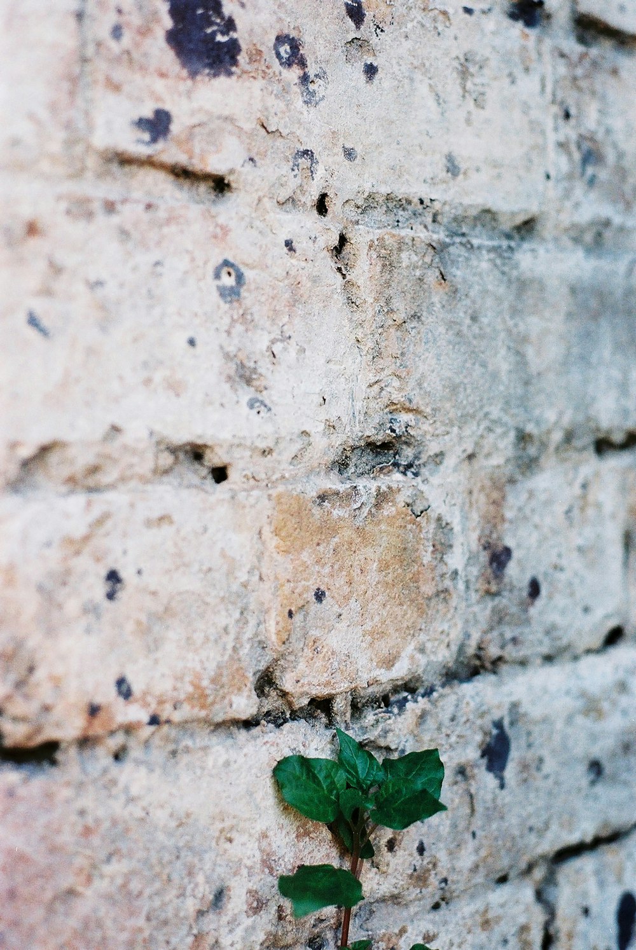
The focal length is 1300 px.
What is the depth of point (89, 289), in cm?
38.8
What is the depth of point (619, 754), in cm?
52.1
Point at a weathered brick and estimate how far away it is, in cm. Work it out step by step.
Location: (357, 591)
Opposite edges: (348, 486), (367, 686)
Size in the image = sqrt((367 - 348)^2 + (686 - 486)^2) = 201 px
Real size ≈ 6.8 cm
Depth = focal length * real size / size in the image = 1300 * 6.8 / 201 = 44.0 cm
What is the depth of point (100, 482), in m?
0.394
